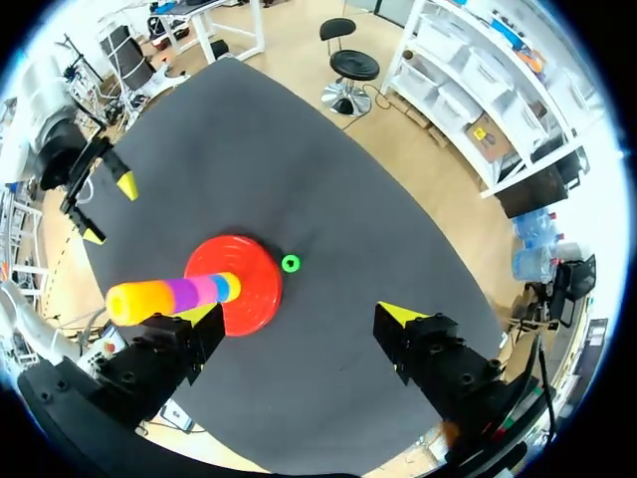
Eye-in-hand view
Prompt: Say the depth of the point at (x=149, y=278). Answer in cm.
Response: approx. 33.5 cm

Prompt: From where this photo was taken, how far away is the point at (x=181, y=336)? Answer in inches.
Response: approx. 2.4 in

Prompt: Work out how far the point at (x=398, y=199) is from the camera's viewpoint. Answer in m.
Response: approx. 0.369 m

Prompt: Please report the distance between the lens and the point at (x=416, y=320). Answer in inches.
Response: approx. 3.0 in

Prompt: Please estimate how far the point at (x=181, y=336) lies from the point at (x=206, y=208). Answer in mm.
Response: approx. 342 mm

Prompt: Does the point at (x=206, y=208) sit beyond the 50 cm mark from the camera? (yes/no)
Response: no

